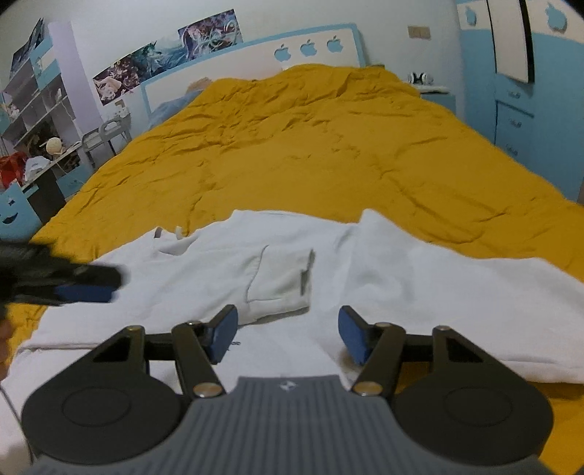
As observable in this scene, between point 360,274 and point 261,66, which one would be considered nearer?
point 360,274

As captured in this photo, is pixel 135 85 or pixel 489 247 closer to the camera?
pixel 489 247

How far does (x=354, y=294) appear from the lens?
0.715 ft

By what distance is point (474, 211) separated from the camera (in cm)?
29.2

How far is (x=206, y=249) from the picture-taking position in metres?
0.355

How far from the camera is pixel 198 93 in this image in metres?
1.333

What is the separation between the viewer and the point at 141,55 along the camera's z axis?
1.412m

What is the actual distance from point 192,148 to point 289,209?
0.727 meters

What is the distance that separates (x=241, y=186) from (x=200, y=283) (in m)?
0.264

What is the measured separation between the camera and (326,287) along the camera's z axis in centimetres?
26.1

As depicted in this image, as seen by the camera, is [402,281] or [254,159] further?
[254,159]

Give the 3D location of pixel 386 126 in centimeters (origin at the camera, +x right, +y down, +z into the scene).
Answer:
(24.7, -30.5, 62.1)

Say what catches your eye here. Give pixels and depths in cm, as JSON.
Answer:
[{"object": "white sweatshirt", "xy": [383, 278], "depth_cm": 21.9}, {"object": "headboard", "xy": [256, 62], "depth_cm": 145.7}, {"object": "yellow bedspread", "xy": [310, 146], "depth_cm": 60.1}]

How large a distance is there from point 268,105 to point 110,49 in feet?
5.127

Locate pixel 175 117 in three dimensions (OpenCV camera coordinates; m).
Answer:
(-0.592, -0.672, 1.222)

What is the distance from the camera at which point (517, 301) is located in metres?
0.161

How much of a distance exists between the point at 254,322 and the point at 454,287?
190 mm

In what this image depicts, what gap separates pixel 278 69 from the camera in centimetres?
147.4
